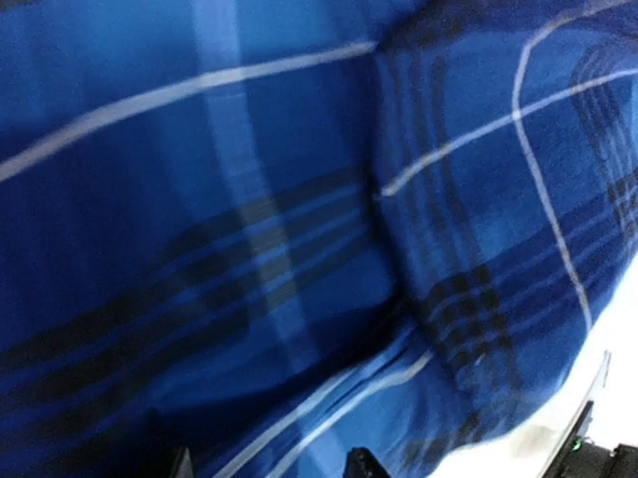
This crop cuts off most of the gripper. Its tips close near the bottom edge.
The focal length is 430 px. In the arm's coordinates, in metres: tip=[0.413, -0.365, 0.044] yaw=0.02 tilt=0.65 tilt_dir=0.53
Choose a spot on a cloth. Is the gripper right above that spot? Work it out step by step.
Cloth: pixel (182, 212)
Where the gripper would land: (212, 418)
Error right in the image ≈ -0.004 m
Error up in the image ≈ 0.059 m
Image right, in the arm's axes = (cos(yaw), sin(yaw)) = (cos(0.02), sin(0.02)) = (1.000, 0.020)
Image up, in the arm's axes = (-sin(yaw), cos(yaw)) = (-0.020, 1.000)
Move = error right × image right + error up × image up = -0.004 × (1.000, 0.020) + 0.059 × (-0.020, 1.000) = (-0.005, 0.059) m
Goal = tip + move = (0.413, -0.365) + (-0.005, 0.059) = (0.408, -0.306) m
Distance to move = √((-0.005)² + 0.059²) = 0.059 m
Lined up (within 0.02 m)? 0.059 ≥ 0.02, so no
